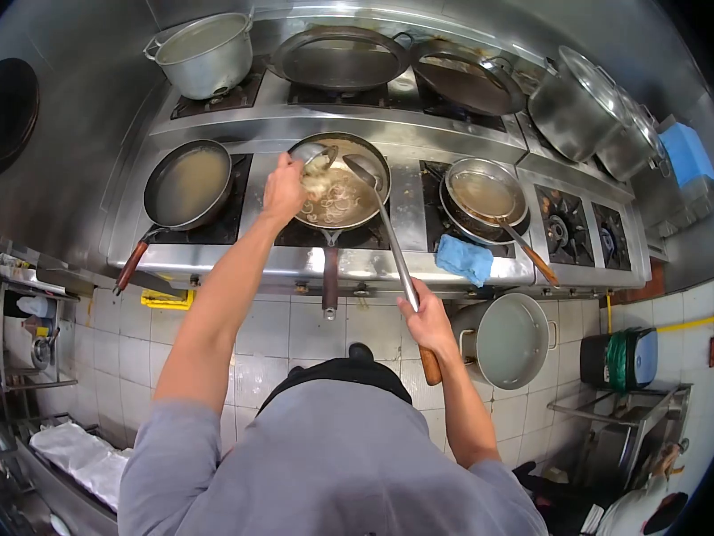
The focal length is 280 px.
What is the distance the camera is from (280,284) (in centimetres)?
134.6

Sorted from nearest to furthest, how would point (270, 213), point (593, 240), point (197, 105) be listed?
point (270, 213)
point (197, 105)
point (593, 240)

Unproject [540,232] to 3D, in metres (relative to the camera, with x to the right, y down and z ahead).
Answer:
(0.616, -0.118, 0.761)

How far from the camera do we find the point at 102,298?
3.842 ft

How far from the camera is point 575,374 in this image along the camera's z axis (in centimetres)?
140.0

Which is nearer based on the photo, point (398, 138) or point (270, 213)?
point (270, 213)

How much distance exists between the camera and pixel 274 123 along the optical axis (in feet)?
2.539

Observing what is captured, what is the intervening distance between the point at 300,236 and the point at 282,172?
0.265 m

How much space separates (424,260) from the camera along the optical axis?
0.720 meters

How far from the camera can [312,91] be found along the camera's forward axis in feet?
2.184

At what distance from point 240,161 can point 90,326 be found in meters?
1.628

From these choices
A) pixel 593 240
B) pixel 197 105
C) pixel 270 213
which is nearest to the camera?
pixel 270 213

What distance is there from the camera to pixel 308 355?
1317 millimetres

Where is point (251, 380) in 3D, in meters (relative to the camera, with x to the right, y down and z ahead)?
(-0.545, 0.588, 1.273)

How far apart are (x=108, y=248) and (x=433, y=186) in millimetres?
1052

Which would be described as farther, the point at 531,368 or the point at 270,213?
the point at 531,368

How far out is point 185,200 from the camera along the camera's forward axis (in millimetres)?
647

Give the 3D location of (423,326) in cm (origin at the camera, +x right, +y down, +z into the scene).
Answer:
(10.8, 9.4, 43.2)

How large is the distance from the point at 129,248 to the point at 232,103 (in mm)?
555

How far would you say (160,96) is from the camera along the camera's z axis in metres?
0.760

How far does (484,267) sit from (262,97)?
82.0cm

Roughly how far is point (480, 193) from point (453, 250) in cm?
18.9

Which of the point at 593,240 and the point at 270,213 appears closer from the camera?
the point at 270,213
